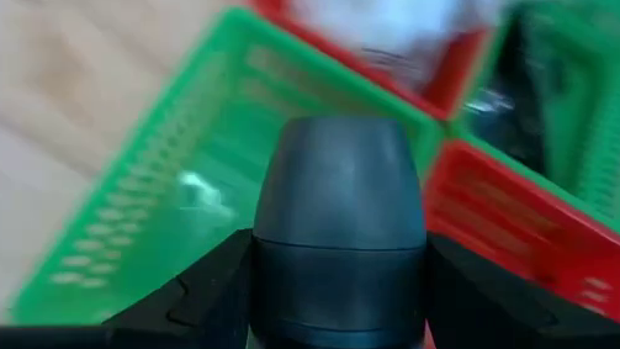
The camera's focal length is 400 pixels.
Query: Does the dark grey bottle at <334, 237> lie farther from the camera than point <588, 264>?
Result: no
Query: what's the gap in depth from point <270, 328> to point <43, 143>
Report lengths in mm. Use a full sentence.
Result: The additional distance from the camera to point <43, 143>, beyond point <270, 328>, is 109 millimeters.
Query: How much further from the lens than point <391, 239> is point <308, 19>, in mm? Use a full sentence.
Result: The additional distance from the camera to point <308, 19>, beyond point <391, 239>, is 106 millimeters.
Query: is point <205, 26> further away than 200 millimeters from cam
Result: yes
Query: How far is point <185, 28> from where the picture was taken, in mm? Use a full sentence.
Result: The estimated depth of point <185, 28> from the camera is 234 millimeters.
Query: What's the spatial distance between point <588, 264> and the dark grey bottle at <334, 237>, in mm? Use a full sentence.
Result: The distance from point <588, 264> to the dark grey bottle at <334, 237> is 190 millimeters.
